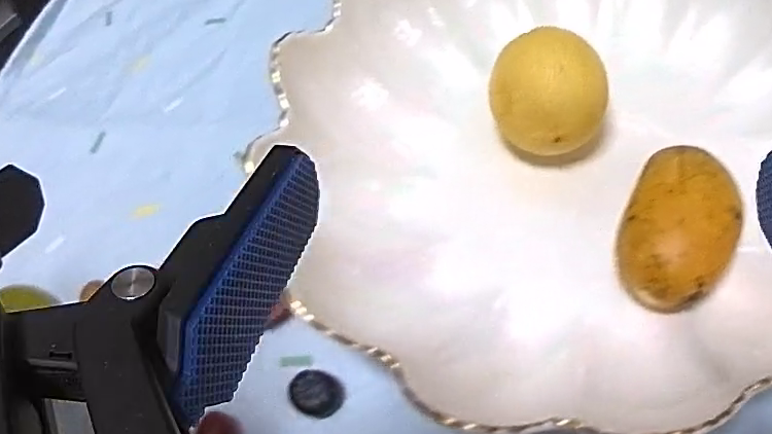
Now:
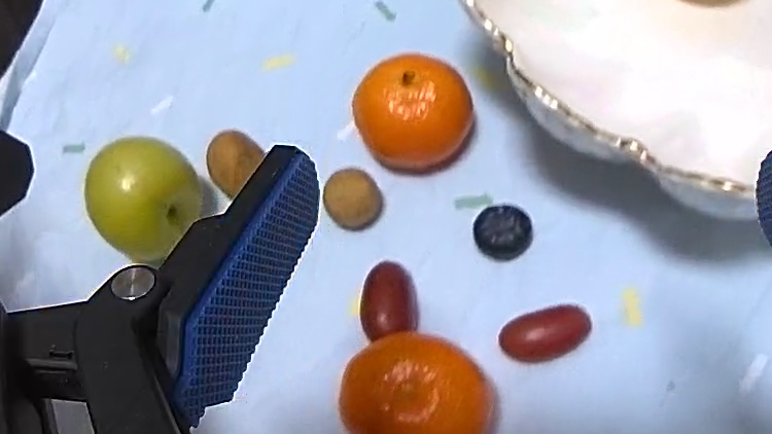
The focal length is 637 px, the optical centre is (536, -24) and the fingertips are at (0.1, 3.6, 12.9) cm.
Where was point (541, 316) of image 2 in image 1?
out of view
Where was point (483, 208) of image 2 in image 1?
[299, 371]
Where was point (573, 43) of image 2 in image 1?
[395, 211]
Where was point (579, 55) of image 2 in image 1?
[397, 224]
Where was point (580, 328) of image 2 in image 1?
out of view
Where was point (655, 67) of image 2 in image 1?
[477, 236]
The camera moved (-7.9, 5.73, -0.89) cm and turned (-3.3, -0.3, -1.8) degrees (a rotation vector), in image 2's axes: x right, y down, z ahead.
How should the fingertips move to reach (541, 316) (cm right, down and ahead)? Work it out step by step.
Match in image 1: out of view, so can't triangulate
Estimated depth ~ 18.6 cm
Right of the camera ~ 0.2 cm
Down from the camera ~ 11.1 cm
From the fingertips = (right, down, depth) - fingertips = (0.2, 11.1, 18.6) - (0.1, 3.6, 12.9) = (0.1, 7.5, 5.7) cm
Is that point where the fingertips would close? no
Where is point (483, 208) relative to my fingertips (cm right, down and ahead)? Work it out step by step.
Match in image 1: (299, 371)
Lens distortion: too large to triangulate
Estimated depth ~ 22.1 cm
Right of the camera ~ -2.0 cm
Down from the camera ~ 8.5 cm
From the fingertips = (right, down, depth) - fingertips = (-2.0, 8.5, 22.1) - (0.1, 3.6, 12.9) = (-2.1, 4.9, 9.2) cm
Is that point where the fingertips would close? no
